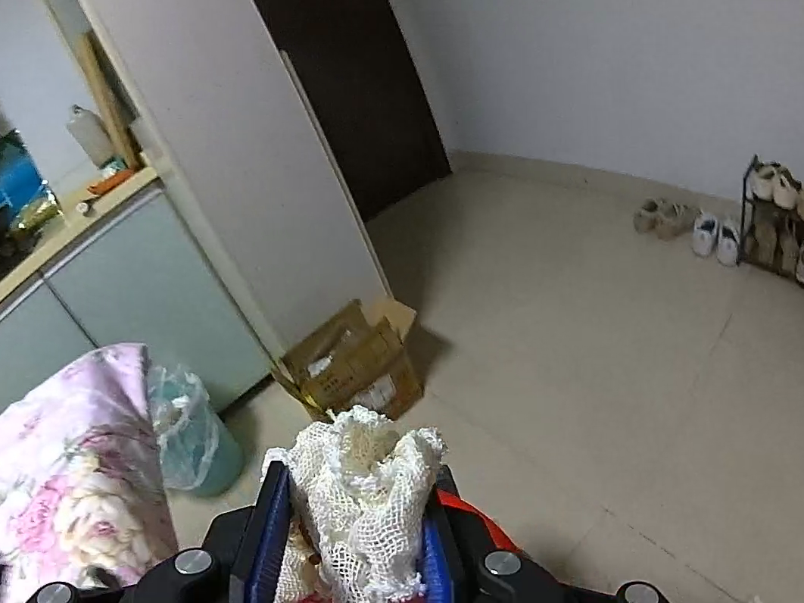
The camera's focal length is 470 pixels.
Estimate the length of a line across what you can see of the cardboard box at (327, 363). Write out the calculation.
True size ≈ 33.1 cm
Endpoints: (274, 368), (408, 356)
Size in pixels = √((408 - 274)² + (368 - 356)²) = 135 px
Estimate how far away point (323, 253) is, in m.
1.063
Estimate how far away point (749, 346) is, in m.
0.845
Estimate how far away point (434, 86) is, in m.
1.922
